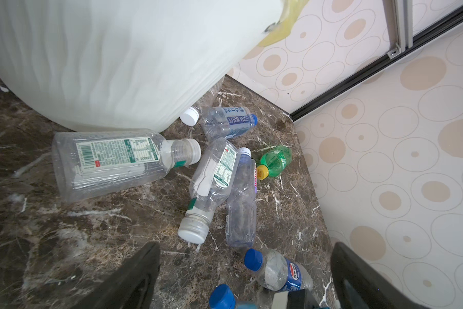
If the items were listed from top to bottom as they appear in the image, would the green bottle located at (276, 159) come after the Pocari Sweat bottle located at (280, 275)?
No.
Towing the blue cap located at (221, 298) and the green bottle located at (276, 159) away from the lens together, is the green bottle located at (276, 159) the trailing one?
No.
